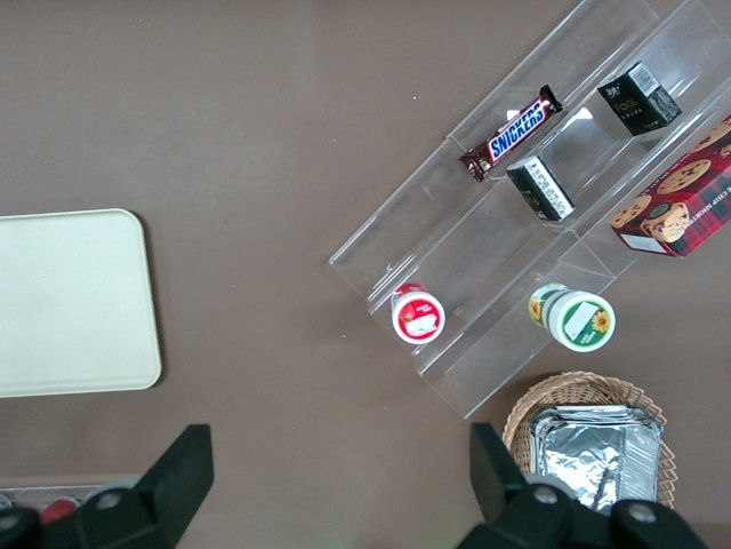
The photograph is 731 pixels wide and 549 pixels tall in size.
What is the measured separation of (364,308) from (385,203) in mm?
149

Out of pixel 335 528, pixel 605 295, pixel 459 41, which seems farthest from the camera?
pixel 335 528

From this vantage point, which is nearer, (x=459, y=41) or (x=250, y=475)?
(x=459, y=41)

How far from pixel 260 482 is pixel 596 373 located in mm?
512

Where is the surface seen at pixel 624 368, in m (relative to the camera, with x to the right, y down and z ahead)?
(0.361, 0.140, 0.653)

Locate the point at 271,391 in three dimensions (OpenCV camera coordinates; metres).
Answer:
(-0.146, 0.174, 0.656)

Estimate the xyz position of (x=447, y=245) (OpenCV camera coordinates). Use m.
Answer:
(0.102, -0.035, 0.618)

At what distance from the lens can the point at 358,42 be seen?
0.583m

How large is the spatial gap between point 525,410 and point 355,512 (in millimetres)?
297

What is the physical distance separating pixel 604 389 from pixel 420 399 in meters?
0.255

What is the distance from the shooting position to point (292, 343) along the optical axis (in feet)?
2.113

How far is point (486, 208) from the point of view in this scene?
1.999 feet

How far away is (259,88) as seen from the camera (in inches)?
23.29

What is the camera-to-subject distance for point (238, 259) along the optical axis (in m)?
0.627

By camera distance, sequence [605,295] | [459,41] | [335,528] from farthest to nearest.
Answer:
[335,528] → [605,295] → [459,41]

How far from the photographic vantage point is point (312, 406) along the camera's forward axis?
25.89 inches

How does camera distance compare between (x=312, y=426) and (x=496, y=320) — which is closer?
(x=496, y=320)

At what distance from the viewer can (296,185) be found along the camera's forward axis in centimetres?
61.1

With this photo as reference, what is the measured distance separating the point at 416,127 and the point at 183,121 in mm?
307

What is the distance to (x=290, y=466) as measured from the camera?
2.198 ft

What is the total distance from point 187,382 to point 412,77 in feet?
1.718

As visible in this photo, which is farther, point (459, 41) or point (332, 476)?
point (332, 476)

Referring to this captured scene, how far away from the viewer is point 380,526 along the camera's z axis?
68.3 cm
